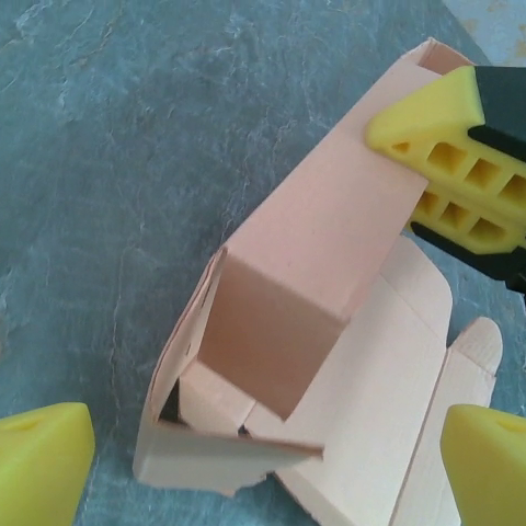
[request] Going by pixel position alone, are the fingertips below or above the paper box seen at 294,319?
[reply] below
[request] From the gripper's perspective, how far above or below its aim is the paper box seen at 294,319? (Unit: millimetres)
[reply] up by 10
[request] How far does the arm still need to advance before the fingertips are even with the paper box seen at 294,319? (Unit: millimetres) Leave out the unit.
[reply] 26
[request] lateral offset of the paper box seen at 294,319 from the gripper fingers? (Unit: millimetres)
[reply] right by 7
